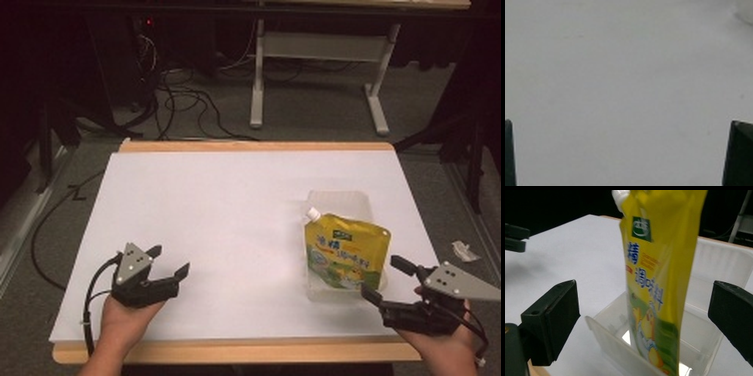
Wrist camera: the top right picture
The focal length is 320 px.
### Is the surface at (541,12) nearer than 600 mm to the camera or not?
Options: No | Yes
Yes

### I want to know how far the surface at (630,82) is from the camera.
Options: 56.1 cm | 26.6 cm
26.6 cm

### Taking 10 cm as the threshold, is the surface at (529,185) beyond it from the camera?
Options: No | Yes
Yes

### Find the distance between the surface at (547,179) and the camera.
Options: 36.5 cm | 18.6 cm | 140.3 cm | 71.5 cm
18.6 cm

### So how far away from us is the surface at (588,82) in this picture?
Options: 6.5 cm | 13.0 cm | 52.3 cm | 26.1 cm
26.1 cm

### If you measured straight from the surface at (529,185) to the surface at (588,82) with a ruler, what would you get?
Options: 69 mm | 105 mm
105 mm

